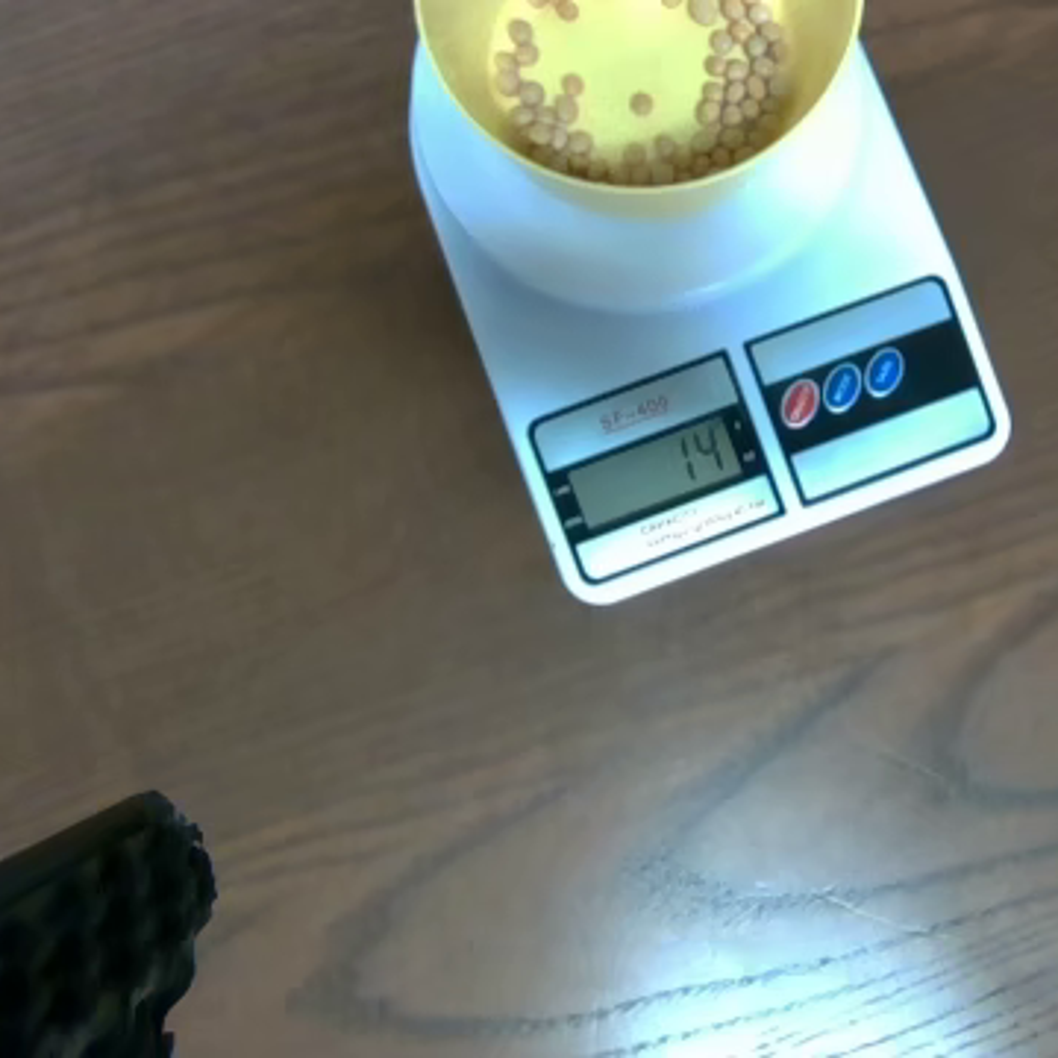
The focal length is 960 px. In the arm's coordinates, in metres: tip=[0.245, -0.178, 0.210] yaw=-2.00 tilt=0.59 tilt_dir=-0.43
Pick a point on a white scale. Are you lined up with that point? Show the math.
White scale: pixel (736, 354)
Spot straight below the gripper: (664, 724)
Gap right in the image ~ 0.021 m
Gap up in the image ~ 0.117 m
Image right, in the arm's axes = (cos(yaw), sin(yaw)) = (cos(-2.00), sin(-2.00)) = (-0.416, -0.909)
Image up, in the arm's axes = (-sin(yaw), cos(yaw)) = (0.909, -0.416)
Move = gap right * image right + gap up * image up = 0.021 * (-0.416, -0.909) + 0.117 * (0.909, -0.416) = (0.098, -0.068) m
Goal = tip + move = (0.245, -0.178) + (0.098, -0.068) = (0.343, -0.246) m
Length of the move = sqrt(0.098**2 + (-0.068)**2) = 0.119 m
Lined up (within 0.02 m)? 0.119 >= 0.02, so no
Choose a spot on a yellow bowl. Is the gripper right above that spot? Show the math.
Yellow bowl: pixel (633, 45)
Spot straight below the gripper: (664, 724)
Gap right in the image ~ -0.012 m
Gap up in the image ~ 0.208 m
Image right, in the arm's axes = (cos(yaw), sin(yaw)) = (cos(-2.00), sin(-2.00)) = (-0.416, -0.909)
Image up, in the arm's axes = (-sin(yaw), cos(yaw)) = (0.909, -0.416)
Move = gap right * image right + gap up * image up = -0.012 * (-0.416, -0.909) + 0.208 * (0.909, -0.416) = (0.194, -0.076) m
Goal = tip + move = (0.245, -0.178) + (0.194, -0.076) = (0.439, -0.254) m
Length of the move = sqrt(0.194**2 + (-0.076)**2) = 0.208 m
Lined up (within 0.02 m)? 0.208 >= 0.02, so no
